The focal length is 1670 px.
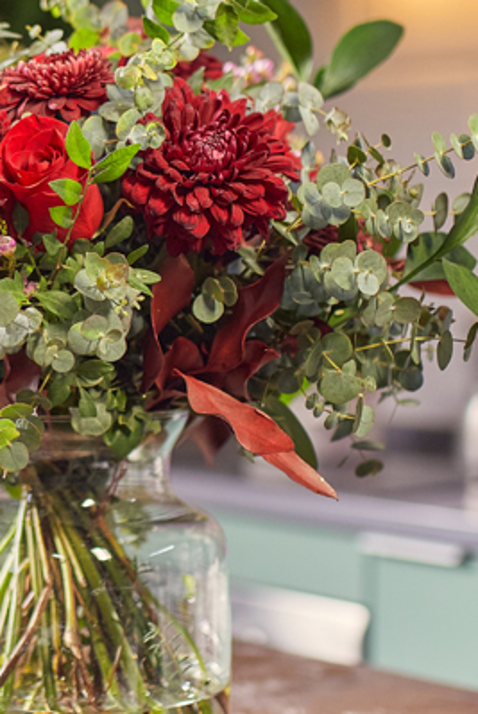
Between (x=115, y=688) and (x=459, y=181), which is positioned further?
(x=459, y=181)

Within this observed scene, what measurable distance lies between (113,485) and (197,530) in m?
0.06

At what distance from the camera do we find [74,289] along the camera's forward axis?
0.96 meters

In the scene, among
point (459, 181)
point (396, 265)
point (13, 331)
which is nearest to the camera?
point (13, 331)

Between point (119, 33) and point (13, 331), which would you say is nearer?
point (13, 331)

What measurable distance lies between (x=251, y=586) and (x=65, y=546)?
5.66 ft

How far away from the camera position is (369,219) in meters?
0.99

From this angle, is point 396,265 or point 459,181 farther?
point 459,181

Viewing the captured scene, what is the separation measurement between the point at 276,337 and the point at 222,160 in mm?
136

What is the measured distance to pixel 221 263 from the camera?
3.33 feet

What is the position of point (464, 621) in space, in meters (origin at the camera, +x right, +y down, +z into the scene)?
(0.34, 0.39, 2.50)

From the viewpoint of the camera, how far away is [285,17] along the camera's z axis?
1146mm

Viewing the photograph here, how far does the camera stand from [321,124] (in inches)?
42.5

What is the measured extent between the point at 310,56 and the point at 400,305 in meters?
0.26

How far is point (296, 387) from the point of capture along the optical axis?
1044 mm

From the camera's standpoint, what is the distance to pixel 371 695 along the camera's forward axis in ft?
4.64

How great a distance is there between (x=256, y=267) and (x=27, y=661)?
274 millimetres

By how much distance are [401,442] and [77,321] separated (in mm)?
2337

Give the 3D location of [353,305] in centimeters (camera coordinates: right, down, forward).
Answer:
(7, -3, 102)

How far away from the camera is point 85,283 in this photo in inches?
35.6

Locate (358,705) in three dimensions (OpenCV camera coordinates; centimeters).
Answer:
(10, 29, 138)

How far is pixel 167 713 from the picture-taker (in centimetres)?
102

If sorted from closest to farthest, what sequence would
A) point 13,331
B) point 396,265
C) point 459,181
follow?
point 13,331, point 396,265, point 459,181
